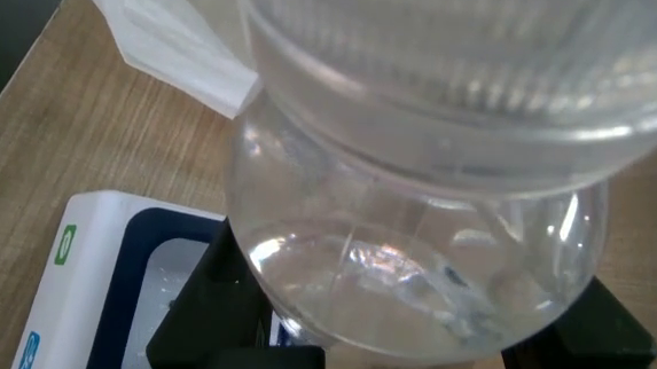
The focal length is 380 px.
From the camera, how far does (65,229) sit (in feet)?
0.565

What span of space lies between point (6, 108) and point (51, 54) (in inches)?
1.36

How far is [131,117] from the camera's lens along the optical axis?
8.30 inches

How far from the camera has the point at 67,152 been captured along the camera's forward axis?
0.622 ft

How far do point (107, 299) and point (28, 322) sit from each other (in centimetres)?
5.2

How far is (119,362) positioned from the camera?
0.151 meters

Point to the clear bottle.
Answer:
(414,256)

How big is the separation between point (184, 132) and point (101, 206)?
3.32 inches

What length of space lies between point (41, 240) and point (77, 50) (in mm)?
98

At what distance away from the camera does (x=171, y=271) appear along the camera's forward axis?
0.170 metres

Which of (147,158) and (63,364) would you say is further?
(147,158)

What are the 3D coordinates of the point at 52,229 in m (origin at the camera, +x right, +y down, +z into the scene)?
(-0.133, 0.022, 0.183)

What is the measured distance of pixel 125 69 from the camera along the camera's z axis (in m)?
0.212

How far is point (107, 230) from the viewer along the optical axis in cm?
15.4

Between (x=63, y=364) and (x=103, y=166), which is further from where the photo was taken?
(x=103, y=166)

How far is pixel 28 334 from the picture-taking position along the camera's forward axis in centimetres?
16.4

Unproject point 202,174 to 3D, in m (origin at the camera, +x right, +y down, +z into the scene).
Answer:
(-0.078, -0.006, 0.235)
